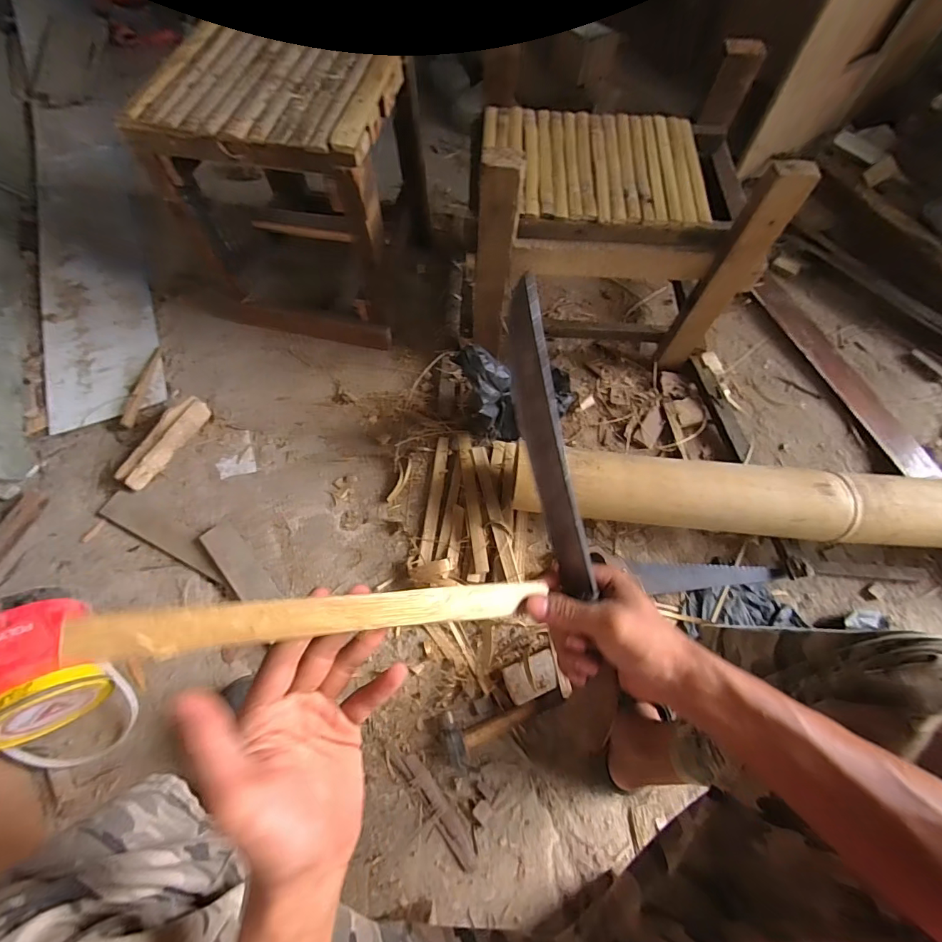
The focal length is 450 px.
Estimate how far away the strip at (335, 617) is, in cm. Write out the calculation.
Edge pixels: (62, 633), (545, 593)
Physical span ≈ 28.8 cm
Span in pixels = √((545 - 62)² + (633 - 593)²) = 485 px
Distance from the camera = focal length × physical span / span in pixels = 450 × 28.8 / 485 = 26.7 cm
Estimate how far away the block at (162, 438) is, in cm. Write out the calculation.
Edge pixels: (202, 400), (123, 486)
Physical span ≈ 22.1 cm
Span in pixels = √((202 - 123)² + (486 - 400)²) = 117 px
Distance from the camera = focal length × physical span / span in pixels = 450 × 22.1 / 117 = 85.0 cm
